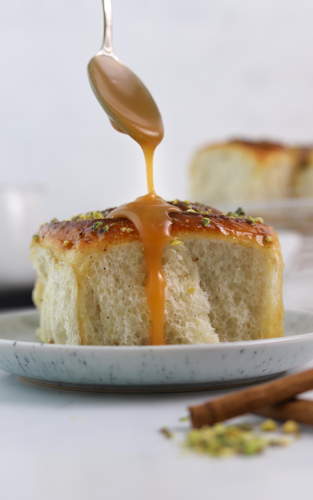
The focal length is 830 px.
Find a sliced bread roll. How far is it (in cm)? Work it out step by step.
Pixel: (193, 270)
Edges: (36, 282), (281, 278)
Size in pixels = √((281 − 36)² + (282 − 278)²) = 245 px
Actual size ≈ 9.5 cm
Depth = focal length × actual size ÷ size in pixels = 830 × 9.5 ÷ 245 = 32.2 cm
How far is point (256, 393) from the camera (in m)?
0.26
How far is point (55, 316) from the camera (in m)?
0.34
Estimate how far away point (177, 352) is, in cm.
27.2
